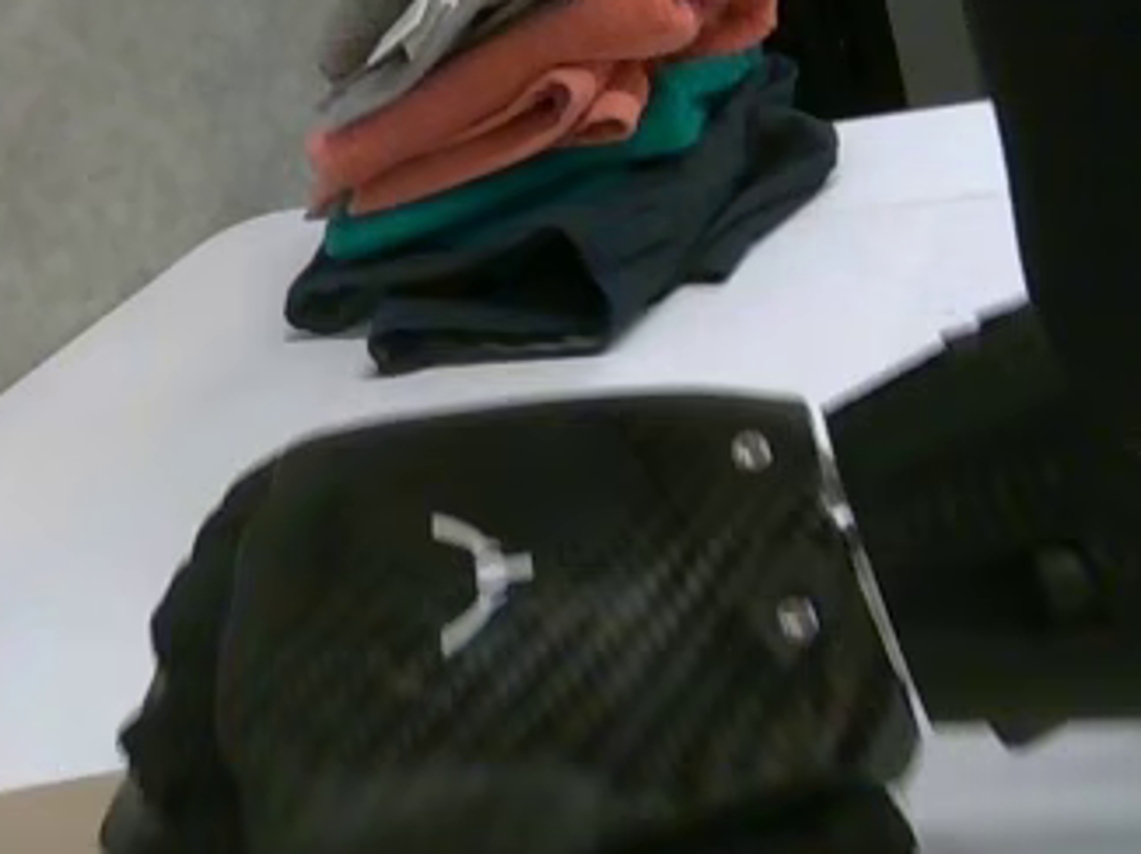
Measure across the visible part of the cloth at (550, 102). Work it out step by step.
Real span ≈ 5.9 cm
Edge pixels: (510, 29), (573, 143)
Span in the image = √((573 - 510)² + (143 - 29)²) = 130 px
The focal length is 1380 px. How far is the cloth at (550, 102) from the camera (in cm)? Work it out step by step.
Distance = focal length · real span / span in the image = 1380 · 5.9 / 130 = 62.6 cm
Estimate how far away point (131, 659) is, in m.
0.499
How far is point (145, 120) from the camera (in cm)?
97.3
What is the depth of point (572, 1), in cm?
60.7
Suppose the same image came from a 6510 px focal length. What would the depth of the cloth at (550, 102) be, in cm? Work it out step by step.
Distance = focal length · real span / span in the image = 6510 · 5.9 / 130 = 295.5 cm
